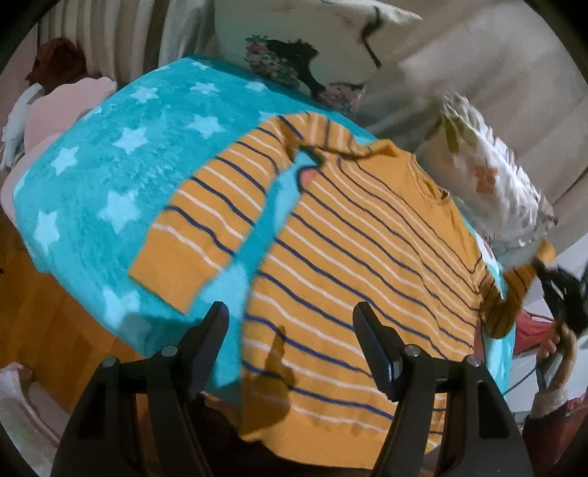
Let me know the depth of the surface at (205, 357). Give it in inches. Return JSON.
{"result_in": 3.1}
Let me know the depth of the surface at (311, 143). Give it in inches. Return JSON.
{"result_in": 11.5}
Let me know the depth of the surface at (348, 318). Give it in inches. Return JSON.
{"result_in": 8.9}
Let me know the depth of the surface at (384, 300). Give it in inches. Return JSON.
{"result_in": 10.1}
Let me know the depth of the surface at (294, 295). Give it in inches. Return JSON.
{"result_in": 8.5}
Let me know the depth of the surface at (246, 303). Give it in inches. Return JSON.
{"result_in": 8.1}
